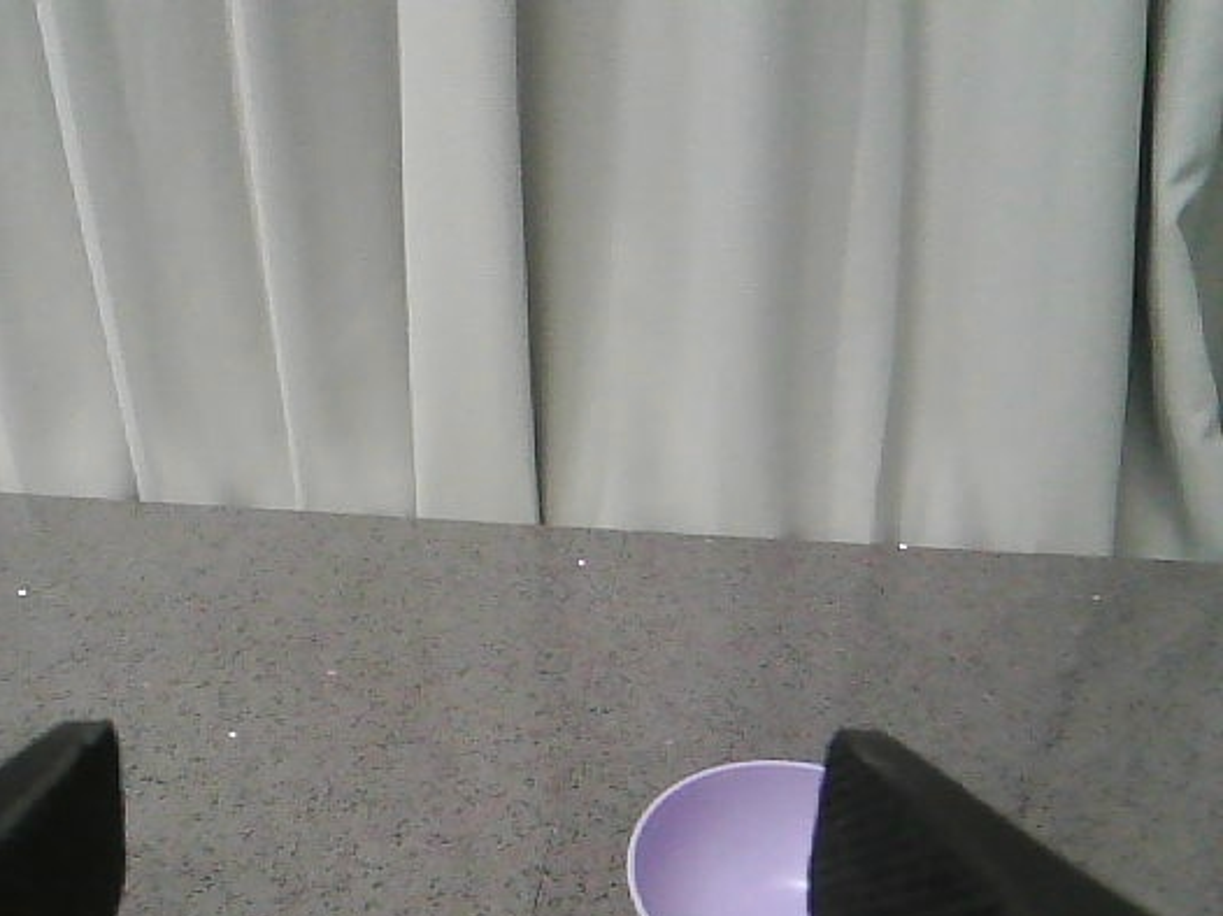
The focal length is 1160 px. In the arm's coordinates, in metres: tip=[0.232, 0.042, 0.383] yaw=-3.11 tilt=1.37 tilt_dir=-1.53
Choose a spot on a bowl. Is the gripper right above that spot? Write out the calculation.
Bowl: at (719, 847)
Spot straight below the gripper: below the image
Gap right in the image ≈ 0.098 m
Gap up in the image ≈ 0.267 m
Image right, in the arm's axes = (cos(yaw), sin(yaw)) = (cos(-3.11), sin(-3.11)) = (-1.000, -0.032)
Image up, in the arm's axes = (-sin(yaw), cos(yaw)) = (0.032, -1.000)
Move = gap right × image right + gap up × image up = 0.098 × (-1.000, -0.032) + 0.267 × (0.032, -1.000) = (-0.089, -0.270) m
Target = tip + move = (0.232, 0.042) + (-0.089, -0.270) = (0.143, -0.228) m
Distance to move = √((-0.089)² + (-0.270)²) = 0.284 m
Lined up (within 0.02 m)? 0.284 ≥ 0.02, so no
